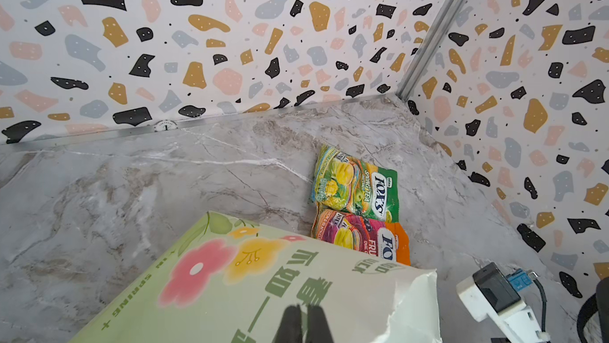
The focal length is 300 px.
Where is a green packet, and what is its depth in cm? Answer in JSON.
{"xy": [353, 187], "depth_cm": 51.1}
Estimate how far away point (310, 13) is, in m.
0.540
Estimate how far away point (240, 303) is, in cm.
18.9
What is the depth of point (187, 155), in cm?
49.8
